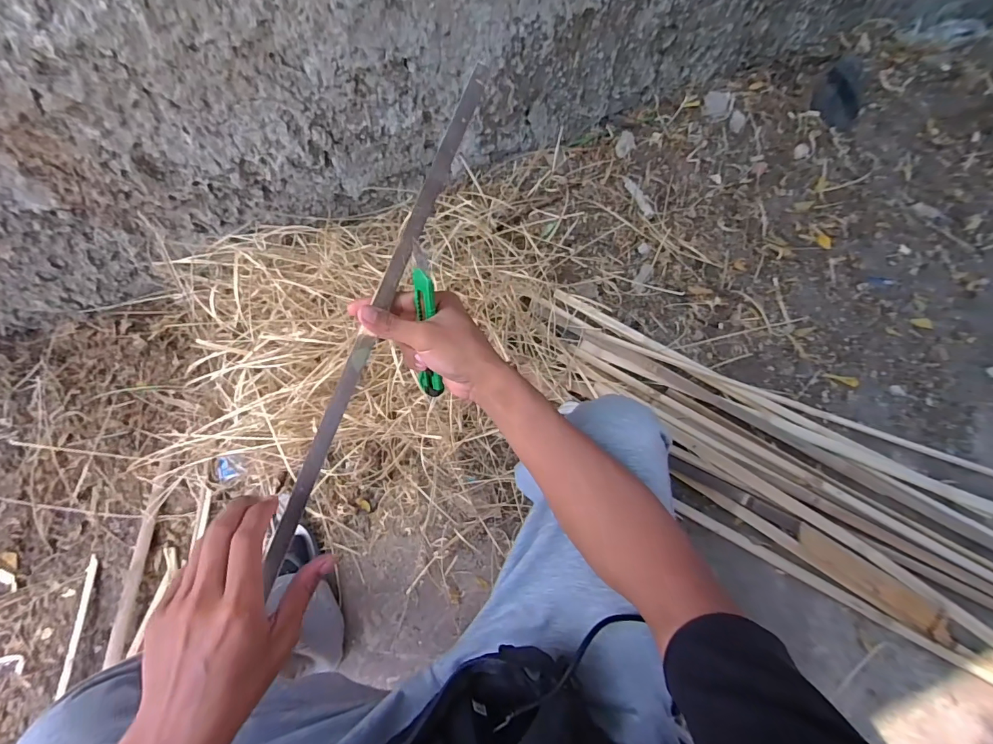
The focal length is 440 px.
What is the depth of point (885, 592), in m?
0.776
